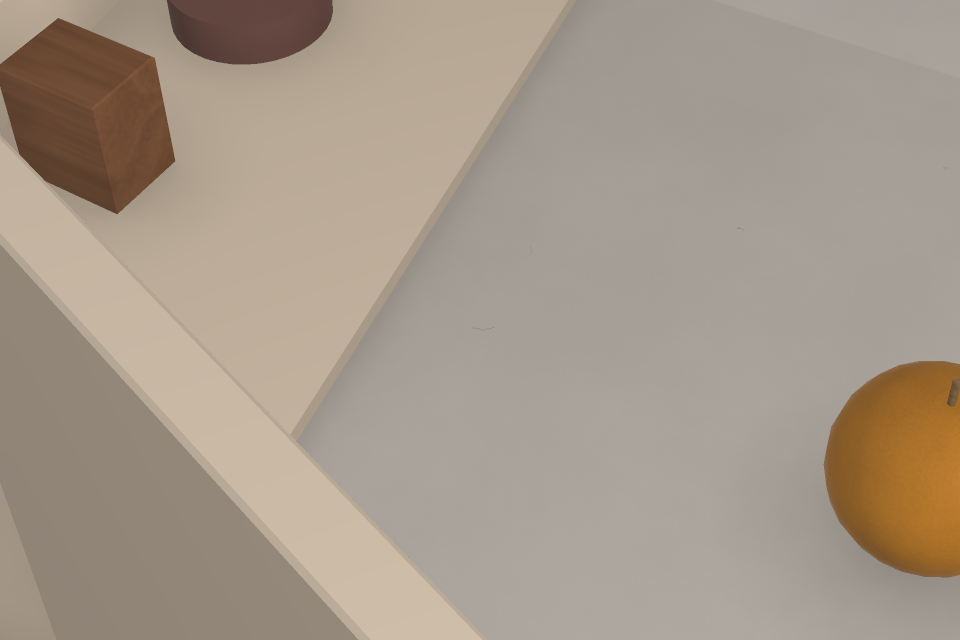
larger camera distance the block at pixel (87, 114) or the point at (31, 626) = the block at pixel (87, 114)
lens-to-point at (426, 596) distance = 25.6 centimeters
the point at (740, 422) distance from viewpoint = 58.8 centimeters
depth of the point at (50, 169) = 65.8 centimeters
